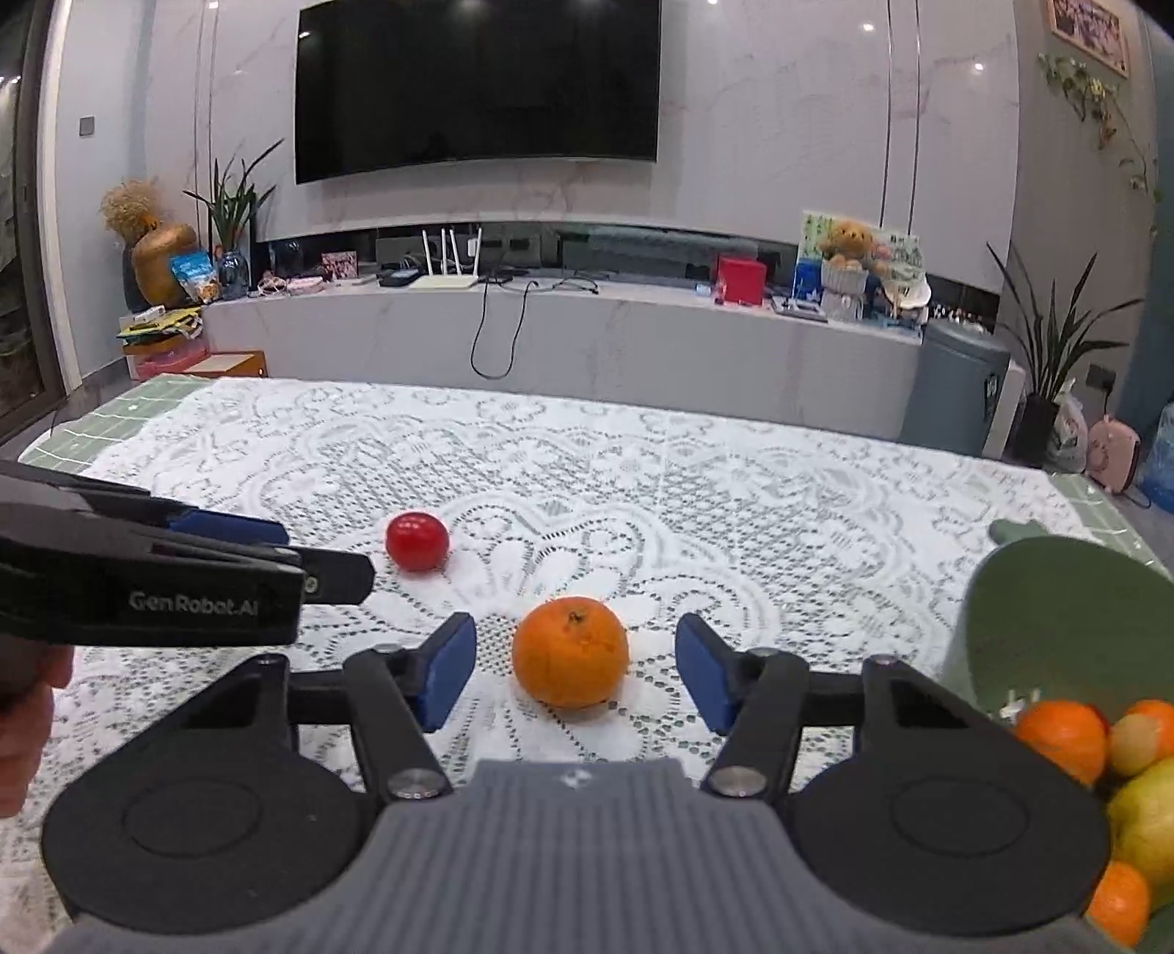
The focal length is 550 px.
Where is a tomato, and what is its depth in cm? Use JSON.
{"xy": [417, 538], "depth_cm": 26.2}
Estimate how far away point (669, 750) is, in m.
0.188
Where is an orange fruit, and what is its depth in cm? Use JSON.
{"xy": [572, 643], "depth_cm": 19.2}
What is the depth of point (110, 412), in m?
0.477
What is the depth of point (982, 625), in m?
0.166
